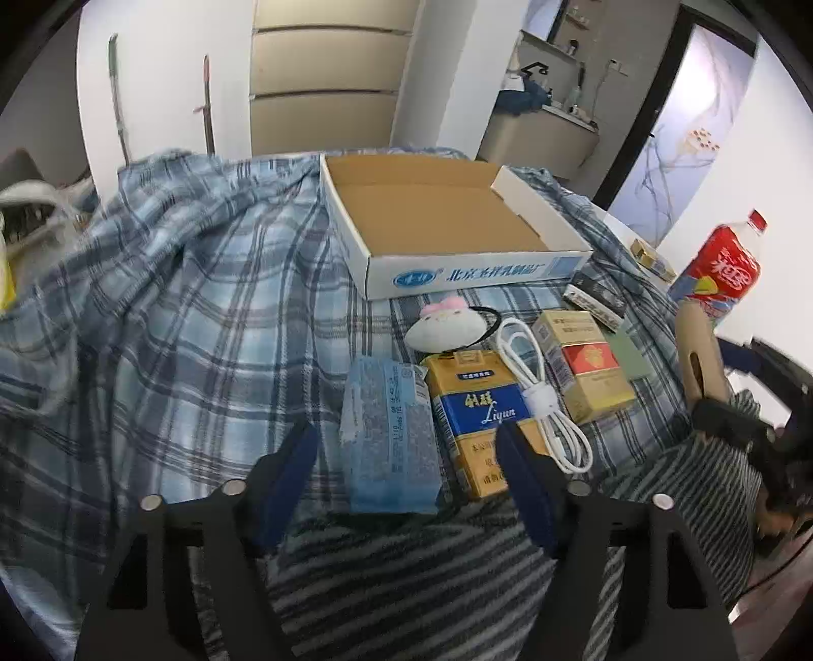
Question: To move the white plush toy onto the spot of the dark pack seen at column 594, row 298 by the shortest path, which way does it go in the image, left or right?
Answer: right

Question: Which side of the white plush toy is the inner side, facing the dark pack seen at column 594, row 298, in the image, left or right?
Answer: right

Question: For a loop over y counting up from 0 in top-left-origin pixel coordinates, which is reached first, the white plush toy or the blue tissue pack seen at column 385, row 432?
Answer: the white plush toy

